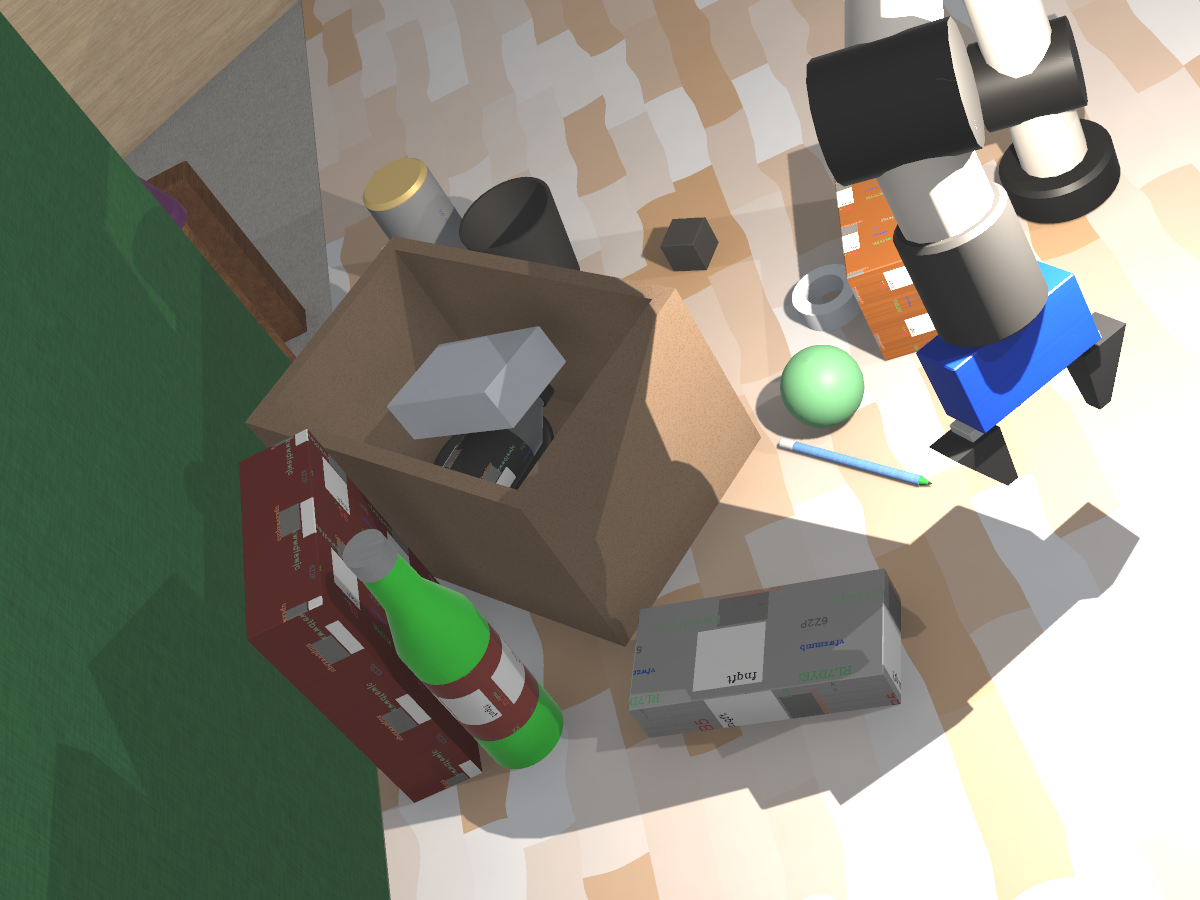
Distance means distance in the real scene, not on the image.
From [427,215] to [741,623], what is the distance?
558 mm

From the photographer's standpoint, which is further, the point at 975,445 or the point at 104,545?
the point at 104,545

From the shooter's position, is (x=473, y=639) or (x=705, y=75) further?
(x=705, y=75)

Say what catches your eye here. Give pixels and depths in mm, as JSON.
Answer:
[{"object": "box", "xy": [768, 655], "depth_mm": 1154}]

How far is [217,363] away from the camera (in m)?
2.304

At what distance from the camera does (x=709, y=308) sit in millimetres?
1456

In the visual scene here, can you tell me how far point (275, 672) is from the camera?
6.716 feet

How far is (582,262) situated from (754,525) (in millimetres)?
386

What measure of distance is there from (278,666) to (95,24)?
9.051ft

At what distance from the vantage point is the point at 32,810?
1463 mm

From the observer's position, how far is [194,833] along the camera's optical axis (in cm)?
170.2

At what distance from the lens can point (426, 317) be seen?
1.444 m

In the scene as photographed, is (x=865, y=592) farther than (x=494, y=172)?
No

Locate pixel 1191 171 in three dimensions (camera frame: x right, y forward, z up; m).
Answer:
(0.449, 1.319, 0.211)

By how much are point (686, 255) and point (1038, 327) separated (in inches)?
22.48

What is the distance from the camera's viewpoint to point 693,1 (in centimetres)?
176.0

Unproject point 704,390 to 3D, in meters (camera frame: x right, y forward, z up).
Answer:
(0.076, 1.272, 0.044)

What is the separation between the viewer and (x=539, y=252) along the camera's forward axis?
4.923ft
